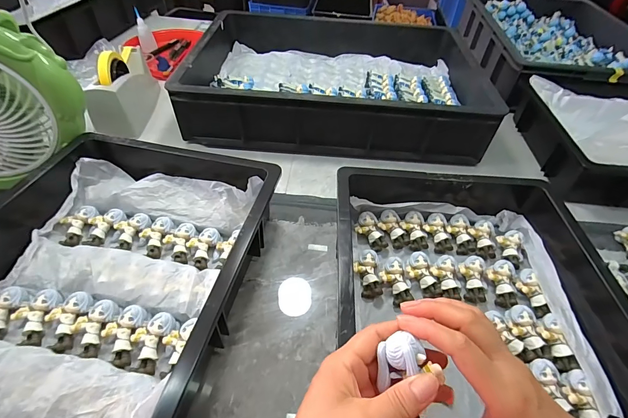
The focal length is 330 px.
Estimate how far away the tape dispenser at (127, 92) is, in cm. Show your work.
Opposite edges: (127, 46), (127, 138)
True size ≈ 18.3 cm
Size in the image = 138 - 46 = 92 px
Depth = focal length · true size / size in the image = 330 · 18.3 / 92 = 65.6 cm
